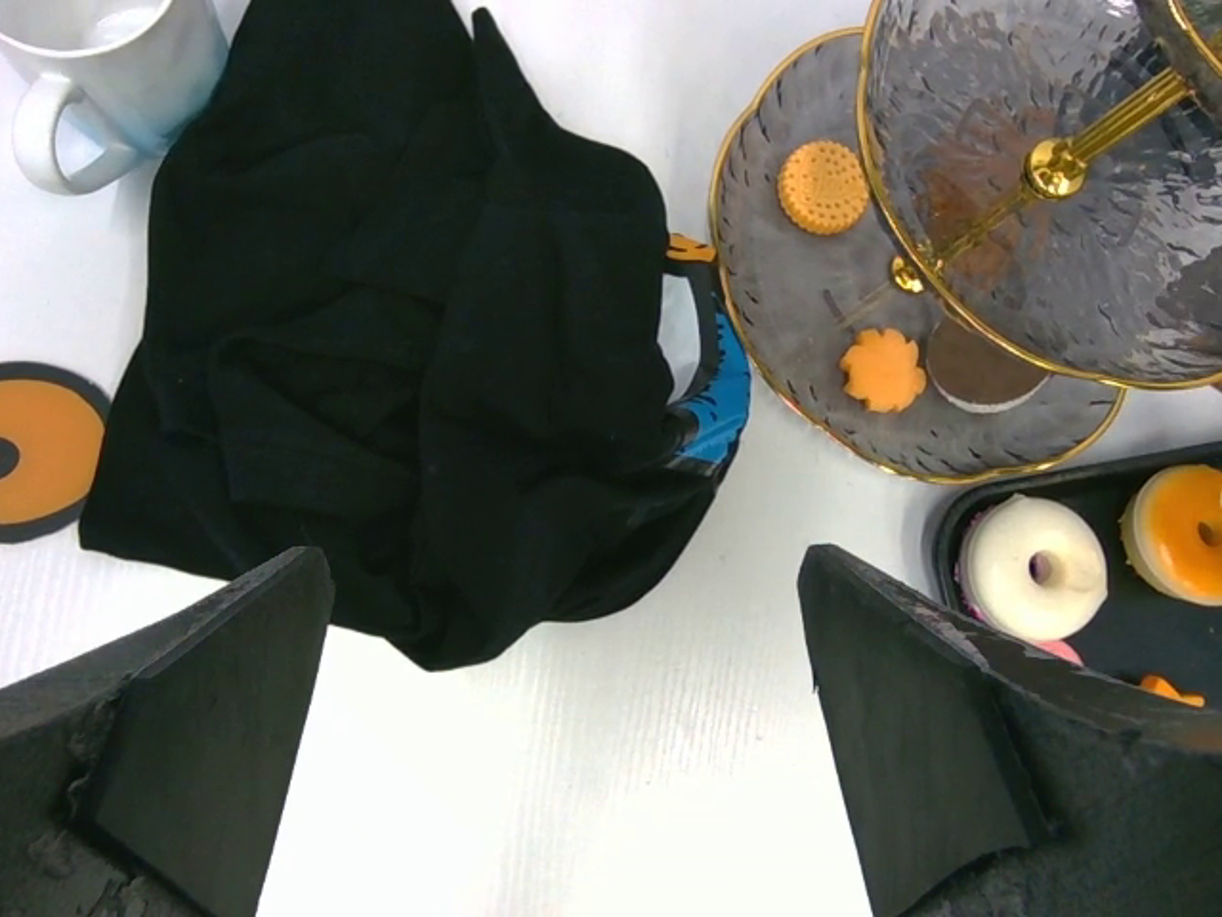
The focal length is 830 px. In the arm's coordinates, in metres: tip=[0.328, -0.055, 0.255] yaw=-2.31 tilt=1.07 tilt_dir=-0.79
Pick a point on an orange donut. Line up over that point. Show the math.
Orange donut: pixel (1200, 543)
Going straight down, the gripper lands at: (519, 594)
Gap right in the picture ≈ 0.337 m
Gap up in the picture ≈ 0.025 m
Picture right, in the arm's axes = (cos(yaw), sin(yaw)) = (cos(-2.31), sin(-2.31)) = (-0.674, -0.739)
Picture up, in the arm's axes = (-sin(yaw), cos(yaw)) = (0.739, -0.674)
Move = gap right * picture right + gap up * picture up = 0.337 * (-0.674, -0.739) + 0.025 * (0.739, -0.674) = (-0.209, -0.266) m
Goal = tip + move = (0.328, -0.055) + (-0.209, -0.266) = (0.119, -0.321) m
Distance to move = sqrt((-0.209)^2 + (-0.266)^2) = 0.338 m
Lined up already (within 0.02 m)? 0.338 >= 0.02, so no
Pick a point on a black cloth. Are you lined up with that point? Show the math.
Black cloth: pixel (390, 405)
Going straight down, the gripper lands at: (519, 594)
Gap right in the picture ≈ -0.054 m
Gap up in the picture ≈ 0.077 m
Picture right, in the arm's axes = (cos(yaw), sin(yaw)) = (cos(-2.31), sin(-2.31)) = (-0.674, -0.739)
Picture up, in the arm's axes = (-sin(yaw), cos(yaw)) = (0.739, -0.674)
Move = gap right * picture right + gap up * picture up = -0.054 * (-0.674, -0.739) + 0.077 * (0.739, -0.674) = (0.093, -0.012) m
Goal = tip + move = (0.328, -0.055) + (0.093, -0.012) = (0.421, -0.067) m
Distance to move = sqrt(0.093^2 + (-0.012)^2) = 0.094 m
Lined up (within 0.02 m)? 0.094 >= 0.02, so no
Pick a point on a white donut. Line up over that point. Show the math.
White donut: pixel (1030, 549)
Going straight down, the gripper lands at: (519, 594)
Gap right in the picture ≈ 0.245 m
Gap up in the picture ≈ 0.022 m
Picture right, in the arm's axes = (cos(yaw), sin(yaw)) = (cos(-2.31), sin(-2.31)) = (-0.674, -0.739)
Picture up, in the arm's axes = (-sin(yaw), cos(yaw)) = (0.739, -0.674)
Move = gap right * picture right + gap up * picture up = 0.245 * (-0.674, -0.739) + 0.022 * (0.739, -0.674) = (-0.149, -0.196) m
Goal = tip + move = (0.328, -0.055) + (-0.149, -0.196) = (0.179, -0.251) m
Distance to move = sqrt((-0.149)^2 + (-0.196)^2) = 0.246 m
Lined up already (within 0.02 m)? 0.246 >= 0.02, so no
